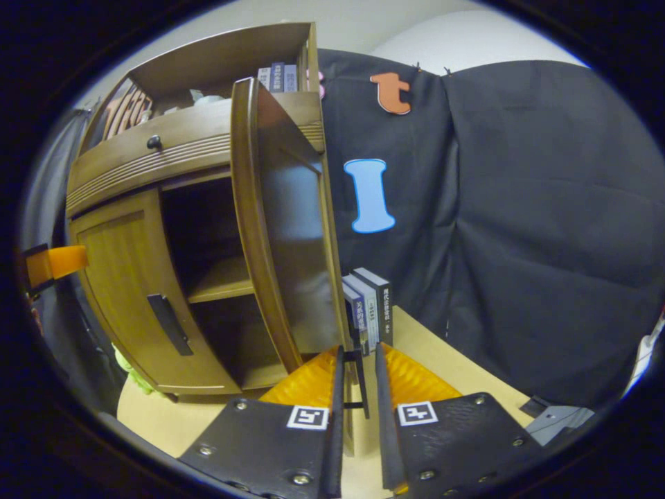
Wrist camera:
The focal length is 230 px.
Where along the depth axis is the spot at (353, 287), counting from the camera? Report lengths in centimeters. About 57.8 cm from the camera.
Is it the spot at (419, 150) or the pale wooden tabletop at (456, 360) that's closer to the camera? The pale wooden tabletop at (456, 360), by the look of it.
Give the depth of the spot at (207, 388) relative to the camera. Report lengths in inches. 13.8 in from the camera.
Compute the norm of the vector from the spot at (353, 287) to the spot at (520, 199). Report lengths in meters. I'd say 0.683 m.
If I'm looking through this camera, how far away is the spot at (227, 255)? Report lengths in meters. It's about 0.612 m away.
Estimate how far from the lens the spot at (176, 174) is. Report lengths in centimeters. The spot at (176, 174) sits about 25.5 cm away.
